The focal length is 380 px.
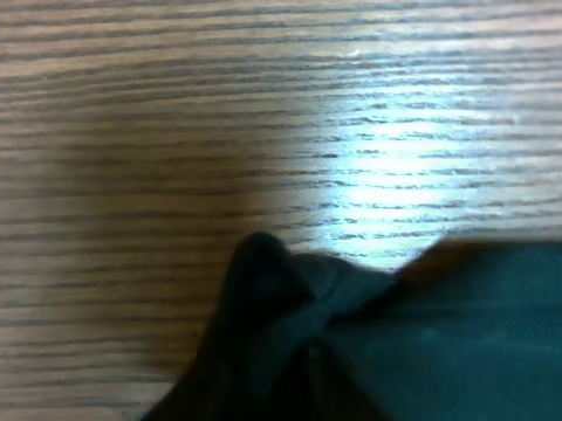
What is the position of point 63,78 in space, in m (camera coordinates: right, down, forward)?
(-0.055, -0.033, 0.095)

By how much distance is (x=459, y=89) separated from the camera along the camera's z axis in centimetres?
9.6

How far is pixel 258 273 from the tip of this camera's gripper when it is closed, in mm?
19

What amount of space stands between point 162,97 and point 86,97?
1.9 centimetres

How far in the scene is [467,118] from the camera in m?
0.10

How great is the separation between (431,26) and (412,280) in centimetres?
6.4

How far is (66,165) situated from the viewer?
96mm

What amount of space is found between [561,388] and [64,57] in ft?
0.50

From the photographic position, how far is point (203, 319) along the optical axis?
100 millimetres

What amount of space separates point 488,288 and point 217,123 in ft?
0.26

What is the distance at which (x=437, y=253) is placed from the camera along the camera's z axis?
0.10m

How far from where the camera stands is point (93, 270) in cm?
9.8

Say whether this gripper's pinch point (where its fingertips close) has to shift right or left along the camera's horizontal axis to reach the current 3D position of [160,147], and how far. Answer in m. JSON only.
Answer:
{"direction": "left", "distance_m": 0.028}

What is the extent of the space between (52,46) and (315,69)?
0.220 feet

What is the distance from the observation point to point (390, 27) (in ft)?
0.31

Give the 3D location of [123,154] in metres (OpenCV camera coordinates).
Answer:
(-0.040, -0.014, 0.096)

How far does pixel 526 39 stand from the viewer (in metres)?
0.10

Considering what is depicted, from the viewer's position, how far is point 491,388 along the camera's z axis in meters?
0.10

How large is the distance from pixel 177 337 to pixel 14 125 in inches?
2.73

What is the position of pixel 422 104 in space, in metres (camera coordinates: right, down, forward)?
(0.036, -0.027, 0.096)

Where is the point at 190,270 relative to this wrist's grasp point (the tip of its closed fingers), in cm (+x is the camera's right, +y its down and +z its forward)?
(-2.1, -1.8, 0.4)
